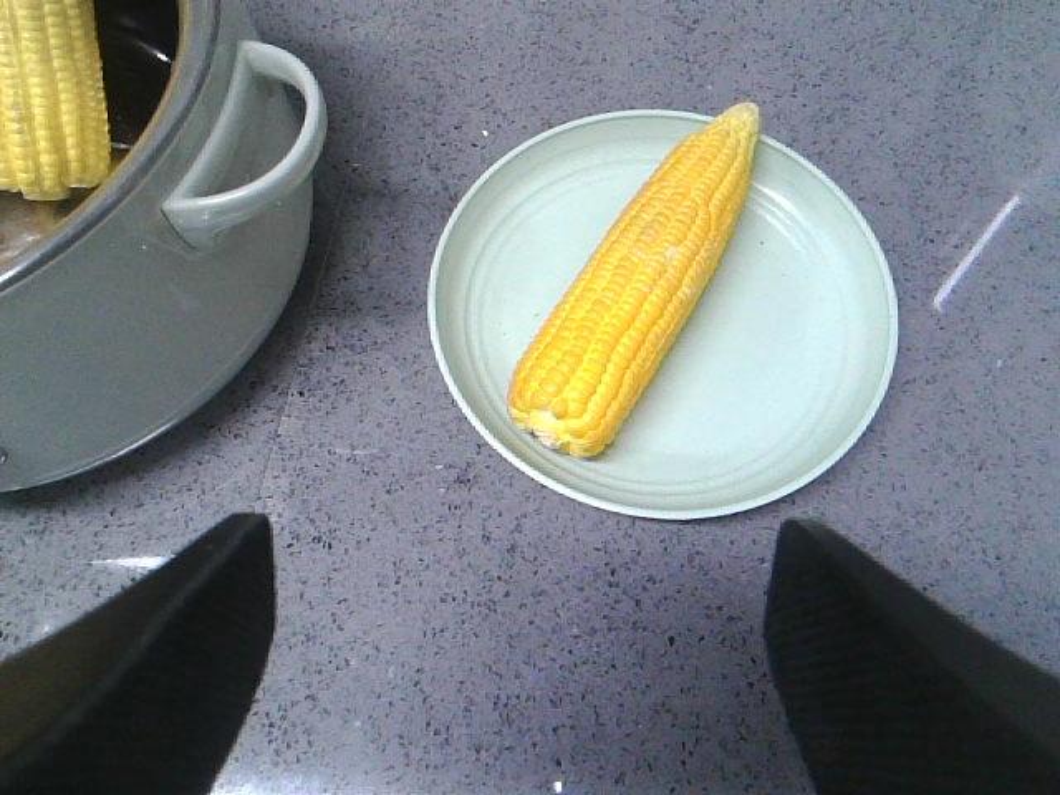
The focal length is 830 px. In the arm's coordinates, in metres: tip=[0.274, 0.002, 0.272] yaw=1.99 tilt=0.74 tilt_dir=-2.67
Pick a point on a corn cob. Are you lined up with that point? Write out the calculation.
Corn cob: at (583, 373)
Spot straight below the gripper: (544, 651)
Error right in the picture ≈ 0.015 m
Error up in the picture ≈ 0.096 m
Picture right, in the arm's axes = (cos(yaw), sin(yaw)) = (cos(1.99), sin(1.99)) = (-0.407, 0.913)
Picture up, in the arm's axes = (-sin(yaw), cos(yaw)) = (-0.913, -0.407)
Move = error right × picture right + error up × picture up = 0.015 × (-0.407, 0.913) + 0.096 × (-0.913, -0.407) = (-0.094, -0.025) m
New position = tip + move = (0.274, 0.002) + (-0.094, -0.025) = (0.180, -0.023) m
Length of the move = √((-0.094)² + (-0.025)²) = 0.097 m
Lined up (within 0.02 m)? 0.097 ≥ 0.02, so no
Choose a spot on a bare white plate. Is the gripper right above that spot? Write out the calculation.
Bare white plate: at (770, 381)
Spot straight below the gripper: (544, 651)
Error right in the picture ≈ 0.096 m
Error up in the picture ≈ 0.109 m
Picture right, in the arm's axes = (cos(yaw), sin(yaw)) = (cos(1.99), sin(1.99)) = (-0.407, 0.913)
Picture up, in the arm's axes = (-sin(yaw), cos(yaw)) = (-0.913, -0.407)
Move = error right × picture right + error up × picture up = 0.096 × (-0.407, 0.913) + 0.109 × (-0.913, -0.407) = (-0.139, 0.043) m
New position = tip + move = (0.274, 0.002) + (-0.139, 0.043) = (0.135, 0.045) m
Length of the move = √((-0.139)² + 0.043²) = 0.145 m
Lined up (within 0.02 m)? 0.145 ≥ 0.02, so no
